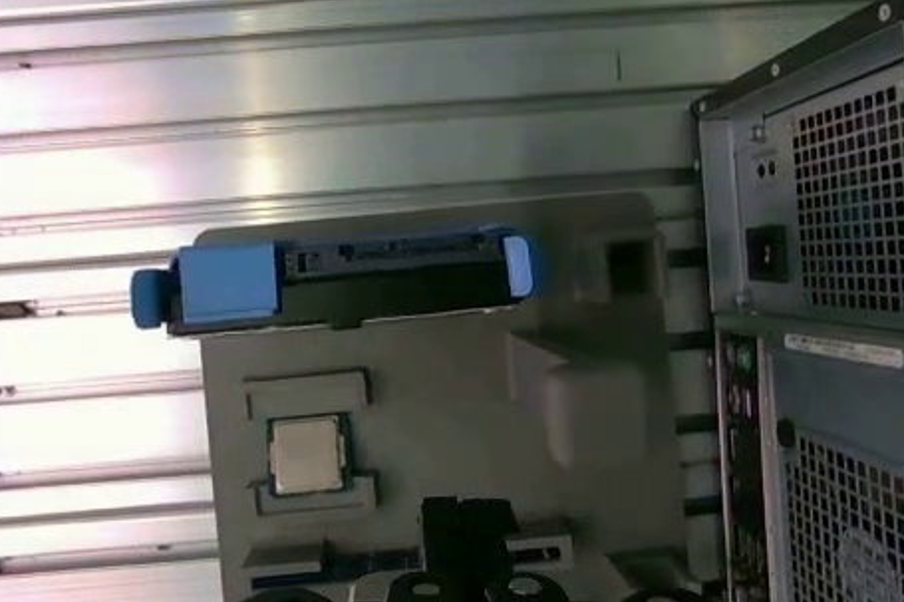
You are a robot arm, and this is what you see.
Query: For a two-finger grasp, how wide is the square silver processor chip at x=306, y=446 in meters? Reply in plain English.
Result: Approximately 0.03 meters.
